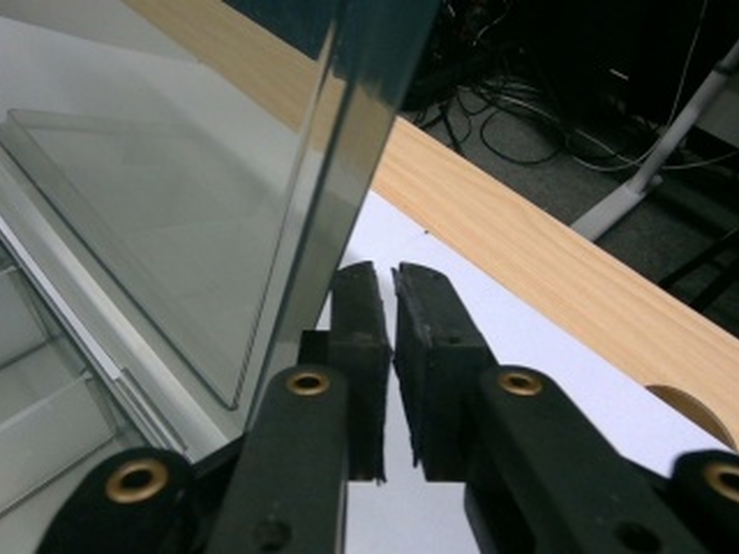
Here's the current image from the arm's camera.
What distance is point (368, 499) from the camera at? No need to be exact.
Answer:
17 cm
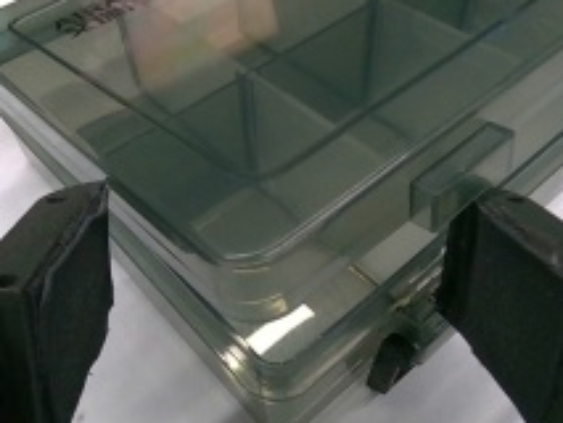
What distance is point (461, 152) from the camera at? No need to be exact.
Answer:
9 cm
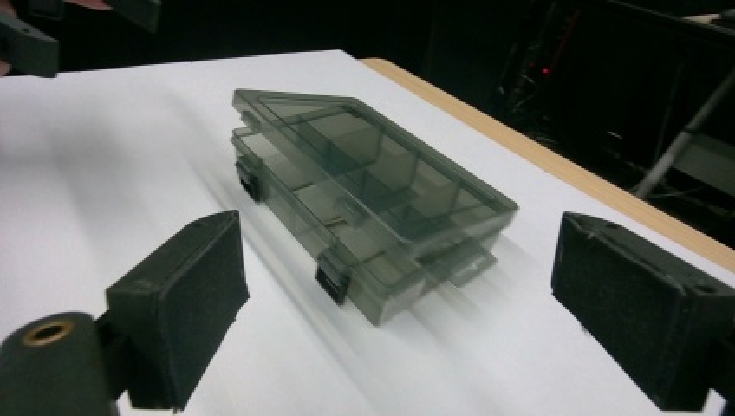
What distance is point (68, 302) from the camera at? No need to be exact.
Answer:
22 cm
